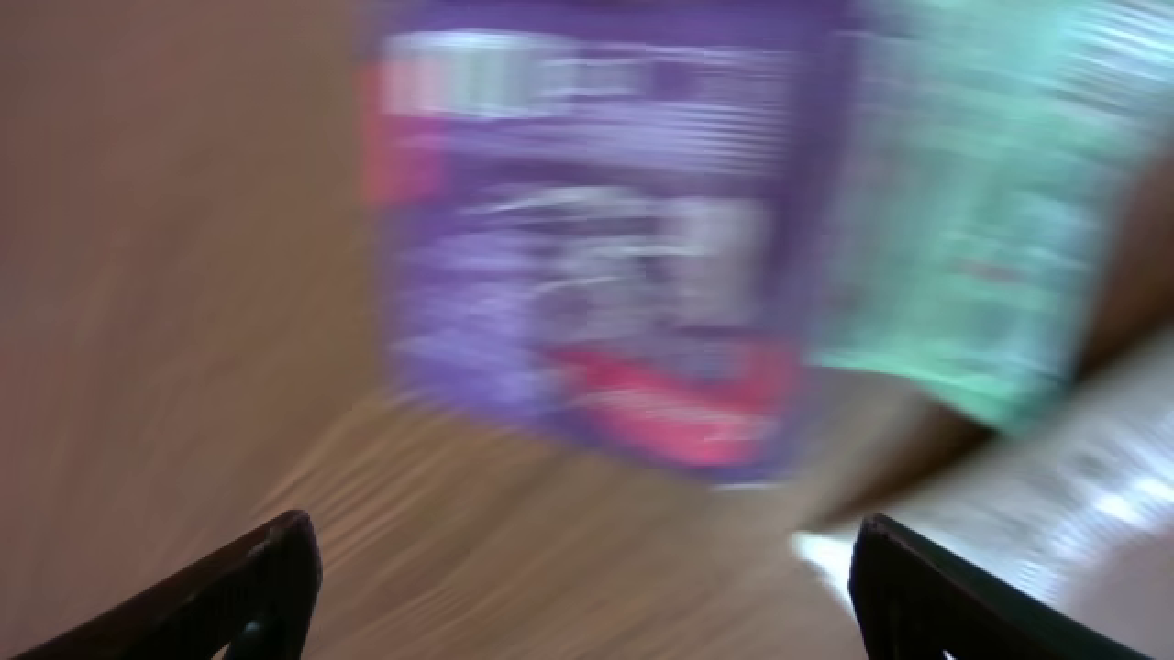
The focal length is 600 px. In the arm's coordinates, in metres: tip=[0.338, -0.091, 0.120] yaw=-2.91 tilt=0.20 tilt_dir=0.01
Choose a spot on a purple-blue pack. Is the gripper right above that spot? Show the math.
Purple-blue pack: at (606, 136)
Going straight down, the gripper lands at: (654, 295)
Error right in the picture ≈ -0.018 m
Error up in the picture ≈ 0.054 m
Picture right, in the arm's axes = (cos(yaw), sin(yaw)) = (cos(-2.91), sin(-2.91)) = (-0.973, -0.230)
Picture up, in the arm's axes = (-sin(yaw), cos(yaw)) = (0.230, -0.973)
Move = error right * picture right + error up * picture up = -0.018 * (-0.973, -0.230) + 0.054 * (0.230, -0.973) = (0.030, -0.048) m
Target = tip + move = (0.338, -0.091) + (0.030, -0.048) = (0.368, -0.139) m
Distance to move = sqrt(0.030^2 + (-0.048)^2) = 0.057 m
Lined up (within 0.02 m)? 0.057 >= 0.02, so no
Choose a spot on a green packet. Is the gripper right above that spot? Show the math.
Green packet: at (1004, 149)
Going straight down, the gripper lands at: (654, 295)
Error right in the picture ≈ 0.098 m
Error up in the picture ≈ 0.053 m
Picture right, in the arm's axes = (cos(yaw), sin(yaw)) = (cos(-2.91), sin(-2.91)) = (-0.973, -0.230)
Picture up, in the arm's axes = (-sin(yaw), cos(yaw)) = (0.230, -0.973)
Move = error right * picture right + error up * picture up = 0.098 * (-0.973, -0.230) + 0.053 * (0.230, -0.973) = (-0.083, -0.074) m
Target = tip + move = (0.338, -0.091) + (-0.083, -0.074) = (0.255, -0.165) m
Distance to move = sqrt((-0.083)^2 + (-0.074)^2) = 0.111 m
Lined up (within 0.02 m)? 0.111 >= 0.02, so no
